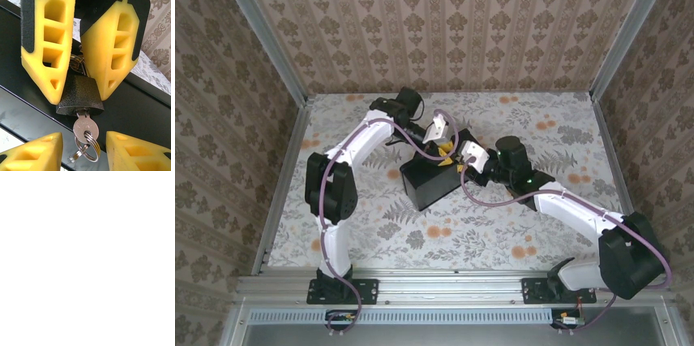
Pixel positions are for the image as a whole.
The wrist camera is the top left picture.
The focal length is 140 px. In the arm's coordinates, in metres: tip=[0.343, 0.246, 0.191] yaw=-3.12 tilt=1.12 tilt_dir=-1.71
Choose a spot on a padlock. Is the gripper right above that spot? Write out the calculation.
Padlock: at (80, 94)
Where the gripper would land: (84, 138)
Gap right in the image ~ -0.009 m
Gap up in the image ~ 0.022 m
Image right, in the arm's axes = (cos(yaw), sin(yaw)) = (cos(-3.12), sin(-3.12)) = (-1.000, -0.022)
Image up, in the arm's axes = (-sin(yaw), cos(yaw)) = (0.022, -1.000)
Move = gap right * image right + gap up * image up = -0.009 * (-1.000, -0.022) + 0.022 * (0.022, -1.000) = (0.009, -0.022) m
New position = tip + move = (0.343, 0.246) + (0.009, -0.022) = (0.352, 0.224) m
Length of the move = sqrt(0.009**2 + (-0.022)**2) = 0.024 m
Lined up (within 0.02 m)? 0.024 >= 0.02, so no
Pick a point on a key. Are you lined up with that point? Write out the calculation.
Key: at (85, 127)
Where the gripper would land: (84, 138)
Gap right in the image ~ -0.004 m
Gap up in the image ~ 0.002 m
Image right, in the arm's axes = (cos(yaw), sin(yaw)) = (cos(-3.12), sin(-3.12)) = (-1.000, -0.022)
Image up, in the arm's axes = (-sin(yaw), cos(yaw)) = (0.022, -1.000)
Move = gap right * image right + gap up * image up = -0.004 * (-1.000, -0.022) + 0.002 * (0.022, -1.000) = (0.004, -0.002) m
New position = tip + move = (0.343, 0.246) + (0.004, -0.002) = (0.347, 0.244) m
Length of the move = sqrt(0.004**2 + (-0.002)**2) = 0.004 m
Lined up (within 0.02 m)? 0.004 < 0.02, so yes
